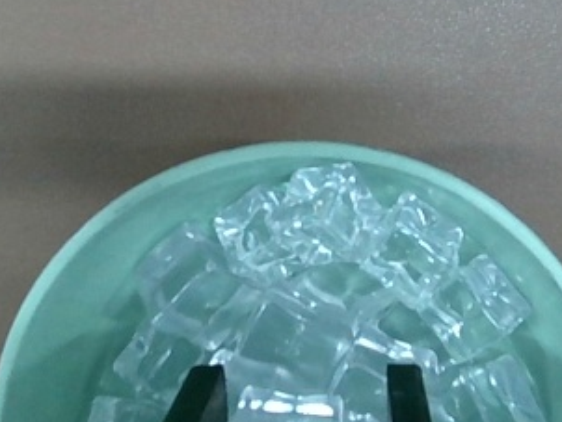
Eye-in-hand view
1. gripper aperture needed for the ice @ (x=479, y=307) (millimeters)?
roughly 22 mm
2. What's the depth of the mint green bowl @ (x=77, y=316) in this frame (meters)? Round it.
roughly 0.17 m
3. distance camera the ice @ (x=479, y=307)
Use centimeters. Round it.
roughly 17 cm
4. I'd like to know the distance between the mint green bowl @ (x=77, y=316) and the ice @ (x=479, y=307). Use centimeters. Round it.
roughly 9 cm
